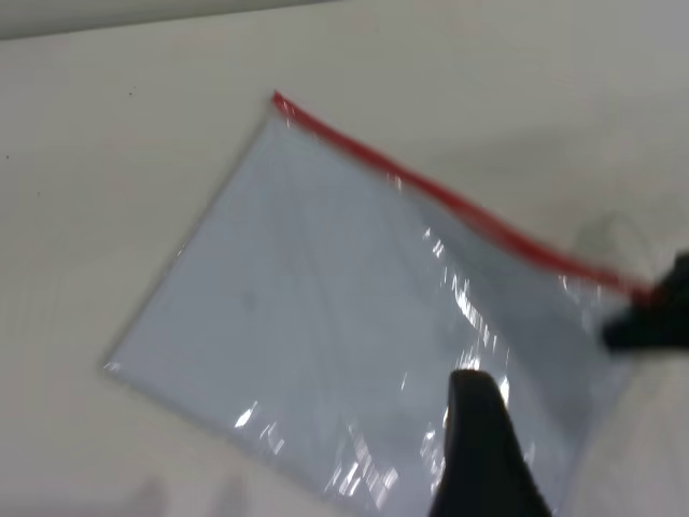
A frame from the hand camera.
> The bag at (345, 312) is how far from the camera? No need to be exact.
45 centimetres.
> i need the depth for the spot at pixel (423, 70)
No need to be exact.
52 centimetres.
> Estimate the distance from the camera to the spot at pixel (613, 459). No need to be exact.
43 centimetres.
